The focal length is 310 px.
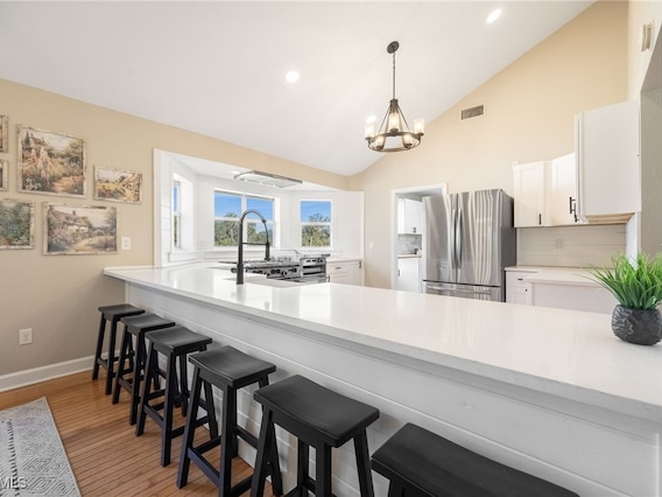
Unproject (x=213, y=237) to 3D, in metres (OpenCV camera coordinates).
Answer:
(-1.74, -0.16, 4.54)

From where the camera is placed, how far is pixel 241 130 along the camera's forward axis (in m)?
3.81

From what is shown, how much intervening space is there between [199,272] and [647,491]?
3.03 m

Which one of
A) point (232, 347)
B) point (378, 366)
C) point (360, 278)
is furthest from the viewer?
point (360, 278)

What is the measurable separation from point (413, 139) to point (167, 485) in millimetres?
3207

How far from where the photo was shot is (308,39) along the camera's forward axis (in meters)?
2.94

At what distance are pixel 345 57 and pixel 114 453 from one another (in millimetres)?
3830

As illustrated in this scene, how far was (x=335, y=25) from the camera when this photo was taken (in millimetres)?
2898

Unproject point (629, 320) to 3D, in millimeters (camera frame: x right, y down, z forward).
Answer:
(799, 192, 867)

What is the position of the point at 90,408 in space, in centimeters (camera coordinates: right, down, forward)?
(-175, 117, 220)

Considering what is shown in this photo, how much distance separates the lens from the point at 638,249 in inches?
85.0

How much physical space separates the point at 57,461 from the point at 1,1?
288cm

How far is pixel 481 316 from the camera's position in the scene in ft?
4.01

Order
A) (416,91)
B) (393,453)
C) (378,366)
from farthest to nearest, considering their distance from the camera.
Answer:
(416,91), (378,366), (393,453)

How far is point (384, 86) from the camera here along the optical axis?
3974 millimetres

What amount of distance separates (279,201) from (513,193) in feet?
11.8

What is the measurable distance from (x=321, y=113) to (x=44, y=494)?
4.11m

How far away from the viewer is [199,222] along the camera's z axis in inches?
171

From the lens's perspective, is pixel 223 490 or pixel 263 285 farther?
pixel 263 285

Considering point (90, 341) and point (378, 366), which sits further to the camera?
point (90, 341)

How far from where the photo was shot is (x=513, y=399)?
866 mm

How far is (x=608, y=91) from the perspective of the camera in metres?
3.54

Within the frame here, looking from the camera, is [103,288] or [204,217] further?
[204,217]
